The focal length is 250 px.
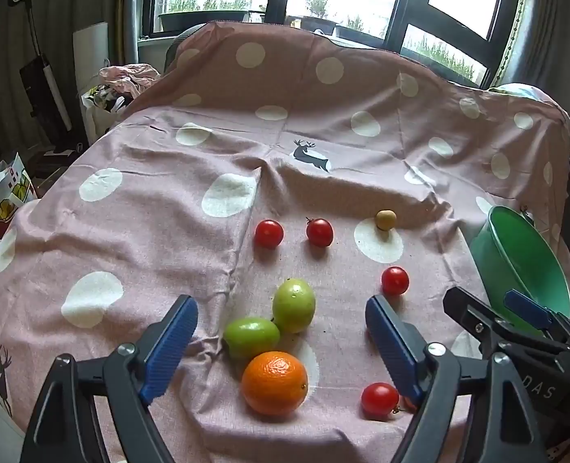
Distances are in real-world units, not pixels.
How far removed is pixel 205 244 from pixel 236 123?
29.8 cm

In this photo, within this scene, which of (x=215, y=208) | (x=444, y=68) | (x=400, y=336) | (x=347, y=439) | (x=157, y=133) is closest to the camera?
(x=400, y=336)

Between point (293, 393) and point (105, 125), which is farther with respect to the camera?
point (105, 125)

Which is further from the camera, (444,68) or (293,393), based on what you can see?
(444,68)

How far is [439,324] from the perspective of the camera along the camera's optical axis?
0.210m

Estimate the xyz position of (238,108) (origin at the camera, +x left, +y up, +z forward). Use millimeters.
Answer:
(99, 263, 482)

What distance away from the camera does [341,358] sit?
18.4 centimetres

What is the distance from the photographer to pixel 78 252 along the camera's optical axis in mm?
199

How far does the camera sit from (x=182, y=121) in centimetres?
40.0

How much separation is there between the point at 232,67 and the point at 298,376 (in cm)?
59.5

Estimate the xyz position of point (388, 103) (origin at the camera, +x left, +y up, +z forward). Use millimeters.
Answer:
(-235, 291, 478)

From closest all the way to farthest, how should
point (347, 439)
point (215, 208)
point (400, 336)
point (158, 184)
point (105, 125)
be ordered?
point (400, 336), point (347, 439), point (215, 208), point (158, 184), point (105, 125)

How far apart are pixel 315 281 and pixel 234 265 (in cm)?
8.2

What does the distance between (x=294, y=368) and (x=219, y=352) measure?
5.3 cm

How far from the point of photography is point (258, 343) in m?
0.159

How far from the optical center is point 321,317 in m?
0.210

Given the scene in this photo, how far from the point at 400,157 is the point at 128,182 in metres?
0.465

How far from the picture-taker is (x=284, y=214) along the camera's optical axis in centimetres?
28.7

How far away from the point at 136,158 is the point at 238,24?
42.5cm

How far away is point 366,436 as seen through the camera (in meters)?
0.113

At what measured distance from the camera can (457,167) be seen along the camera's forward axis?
461mm

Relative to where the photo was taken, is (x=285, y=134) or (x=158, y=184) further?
(x=285, y=134)

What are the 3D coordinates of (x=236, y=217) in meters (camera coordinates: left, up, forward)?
(0.046, 0.013, 0.236)
